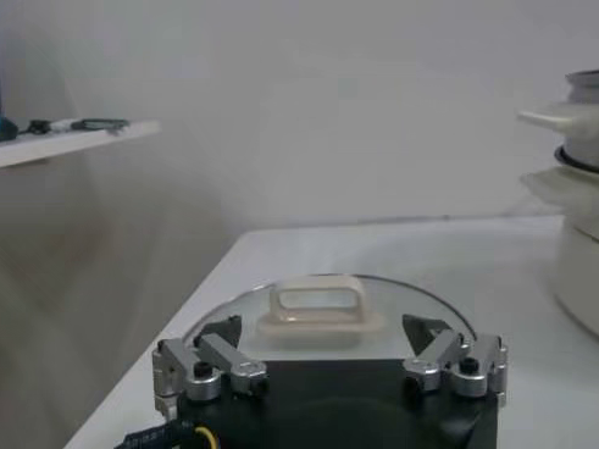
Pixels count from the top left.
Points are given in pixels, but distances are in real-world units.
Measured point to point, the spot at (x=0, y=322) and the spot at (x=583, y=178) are 43 in apart.
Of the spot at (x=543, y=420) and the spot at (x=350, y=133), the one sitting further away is the spot at (x=350, y=133).
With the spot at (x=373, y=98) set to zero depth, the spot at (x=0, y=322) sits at 10 in.
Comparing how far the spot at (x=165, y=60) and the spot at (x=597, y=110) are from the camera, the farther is the spot at (x=165, y=60).
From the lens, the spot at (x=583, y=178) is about 13 in away.
